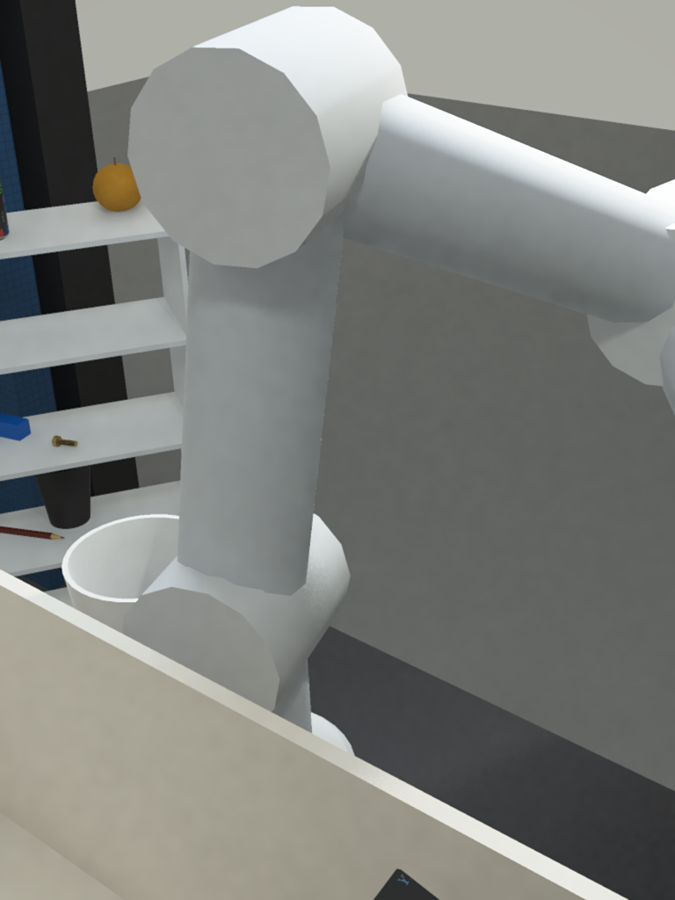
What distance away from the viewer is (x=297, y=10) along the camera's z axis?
0.50 meters

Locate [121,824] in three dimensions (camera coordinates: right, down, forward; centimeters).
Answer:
(-10.2, 17.8, 59.4)

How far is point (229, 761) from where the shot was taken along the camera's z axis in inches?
20.05

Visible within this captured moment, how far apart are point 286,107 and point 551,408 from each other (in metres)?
2.37

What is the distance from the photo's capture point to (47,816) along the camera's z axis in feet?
2.11

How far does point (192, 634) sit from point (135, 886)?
0.14 meters

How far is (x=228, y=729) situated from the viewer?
500 mm

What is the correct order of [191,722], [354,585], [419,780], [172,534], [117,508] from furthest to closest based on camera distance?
[354,585], [117,508], [172,534], [419,780], [191,722]

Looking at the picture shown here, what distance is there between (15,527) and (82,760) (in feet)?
4.12

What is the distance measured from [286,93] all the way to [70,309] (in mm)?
1698

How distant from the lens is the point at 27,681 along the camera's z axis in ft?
1.96

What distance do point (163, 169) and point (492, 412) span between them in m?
2.32

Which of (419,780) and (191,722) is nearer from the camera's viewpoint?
(191,722)

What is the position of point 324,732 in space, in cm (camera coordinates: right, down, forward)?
(-0.7, 15.4, 68.1)

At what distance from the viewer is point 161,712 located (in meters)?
0.53

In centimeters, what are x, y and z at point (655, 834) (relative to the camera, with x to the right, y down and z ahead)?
(16.6, 20.1, 65.3)

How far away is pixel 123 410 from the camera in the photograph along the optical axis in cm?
179.1

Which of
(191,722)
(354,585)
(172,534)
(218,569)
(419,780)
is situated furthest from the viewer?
(354,585)

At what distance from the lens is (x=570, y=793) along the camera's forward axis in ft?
2.24

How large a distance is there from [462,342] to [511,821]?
2487mm

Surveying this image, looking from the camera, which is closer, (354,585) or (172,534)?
(172,534)

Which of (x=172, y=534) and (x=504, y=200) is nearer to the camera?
(x=504, y=200)

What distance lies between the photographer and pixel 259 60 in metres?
0.43
